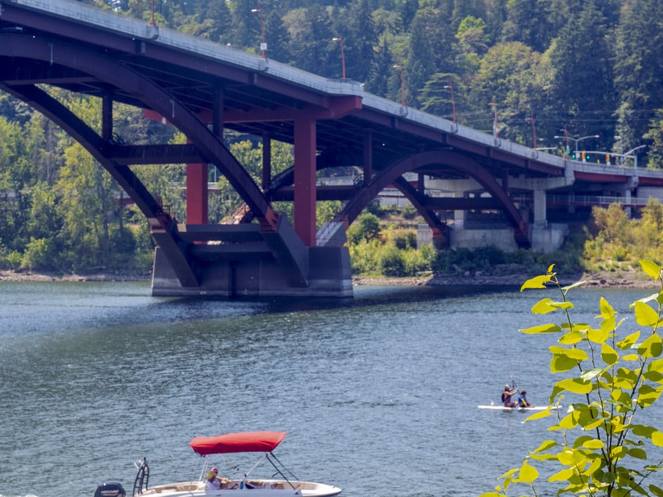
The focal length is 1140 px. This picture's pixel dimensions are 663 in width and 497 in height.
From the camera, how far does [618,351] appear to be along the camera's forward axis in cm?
586

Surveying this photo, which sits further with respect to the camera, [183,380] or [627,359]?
[183,380]

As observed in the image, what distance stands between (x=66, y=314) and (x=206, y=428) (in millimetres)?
40693

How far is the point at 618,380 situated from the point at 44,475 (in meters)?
27.9

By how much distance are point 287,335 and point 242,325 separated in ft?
17.4

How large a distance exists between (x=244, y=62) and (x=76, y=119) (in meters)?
11.8

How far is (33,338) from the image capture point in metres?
61.6

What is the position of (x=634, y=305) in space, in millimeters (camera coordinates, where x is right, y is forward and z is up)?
(1340, 5053, -251)

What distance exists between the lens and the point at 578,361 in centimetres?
539

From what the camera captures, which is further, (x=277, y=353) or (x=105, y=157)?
(x=105, y=157)

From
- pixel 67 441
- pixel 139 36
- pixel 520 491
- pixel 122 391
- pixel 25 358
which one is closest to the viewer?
pixel 520 491

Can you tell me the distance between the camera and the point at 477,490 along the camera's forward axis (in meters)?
29.8

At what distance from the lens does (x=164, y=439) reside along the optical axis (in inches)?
1430

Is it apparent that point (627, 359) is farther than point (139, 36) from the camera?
No

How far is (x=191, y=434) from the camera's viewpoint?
3729cm

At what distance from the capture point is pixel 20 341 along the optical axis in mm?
59990

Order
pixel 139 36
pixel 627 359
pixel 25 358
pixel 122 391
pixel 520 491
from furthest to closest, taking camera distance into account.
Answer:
pixel 139 36 > pixel 25 358 > pixel 122 391 > pixel 520 491 > pixel 627 359

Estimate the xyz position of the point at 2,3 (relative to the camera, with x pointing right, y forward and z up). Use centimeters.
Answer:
(-1676, 5756, 1249)

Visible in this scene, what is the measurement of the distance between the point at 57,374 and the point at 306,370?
432 inches

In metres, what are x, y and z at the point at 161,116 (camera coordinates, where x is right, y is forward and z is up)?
(-11.68, 78.03, 9.07)

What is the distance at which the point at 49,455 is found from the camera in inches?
1332

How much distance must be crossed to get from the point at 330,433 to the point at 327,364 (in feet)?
50.4

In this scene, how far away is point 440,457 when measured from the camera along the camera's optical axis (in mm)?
34344
